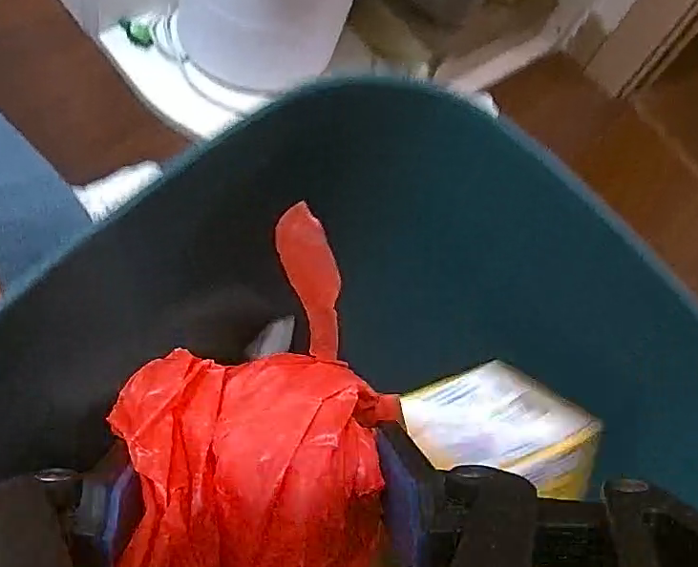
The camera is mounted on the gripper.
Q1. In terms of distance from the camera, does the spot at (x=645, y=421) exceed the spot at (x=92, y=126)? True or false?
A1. false

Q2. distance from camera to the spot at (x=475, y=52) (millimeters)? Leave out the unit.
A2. 807

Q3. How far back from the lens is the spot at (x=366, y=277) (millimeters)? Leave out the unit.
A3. 313

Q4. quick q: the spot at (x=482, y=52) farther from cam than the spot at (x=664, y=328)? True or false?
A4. true

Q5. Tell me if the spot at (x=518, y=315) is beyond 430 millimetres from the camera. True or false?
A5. false

